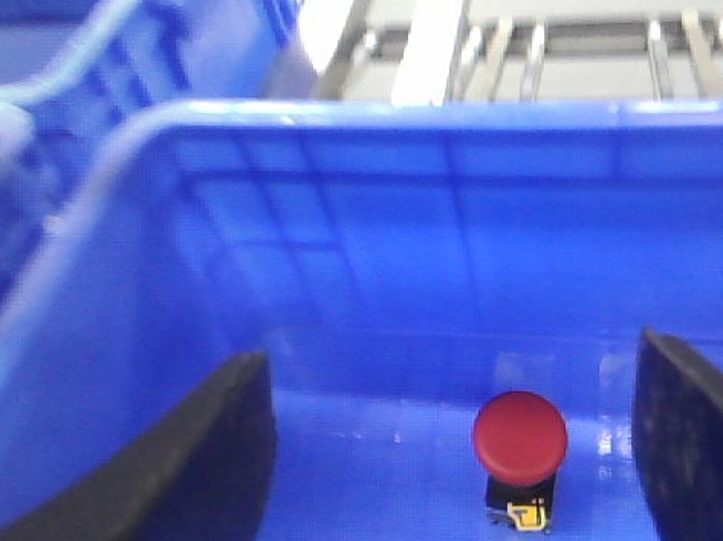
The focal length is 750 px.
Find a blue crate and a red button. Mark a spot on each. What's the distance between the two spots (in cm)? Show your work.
Blue crate: pixel (2, 187), depth ≈ 32.1 cm
Red button: pixel (518, 431), depth ≈ 30.3 cm
Offset across the image ≈ 23.9 cm
Depth offset = 32.1 − 30.3 = 1.8 cm
Total distance = √(offset across the image² + depth offset²) = √(23.9² + 1.8²) = 24.0 cm
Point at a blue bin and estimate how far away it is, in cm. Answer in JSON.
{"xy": [422, 263], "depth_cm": 37.2}
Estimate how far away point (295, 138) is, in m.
0.320
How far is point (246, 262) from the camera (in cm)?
39.0
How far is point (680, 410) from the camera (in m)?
0.096
